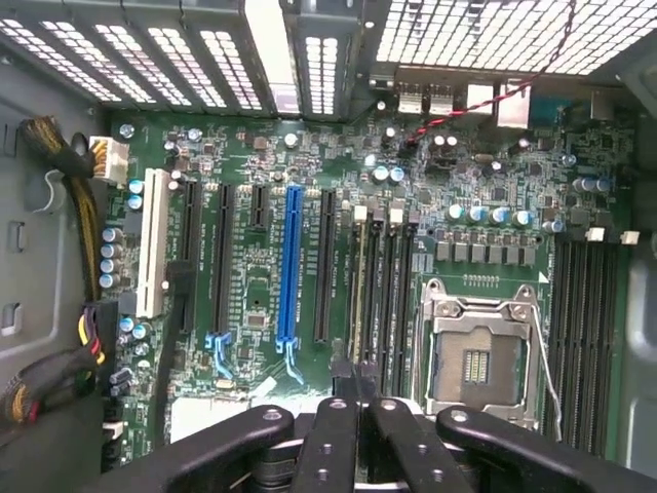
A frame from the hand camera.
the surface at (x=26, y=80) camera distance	18.7 cm
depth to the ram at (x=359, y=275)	24.6 cm
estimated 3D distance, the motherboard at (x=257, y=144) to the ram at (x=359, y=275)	10.1 cm
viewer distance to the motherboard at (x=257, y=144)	24.6 cm
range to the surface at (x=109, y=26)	15.3 cm
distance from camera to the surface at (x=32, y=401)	17.8 cm
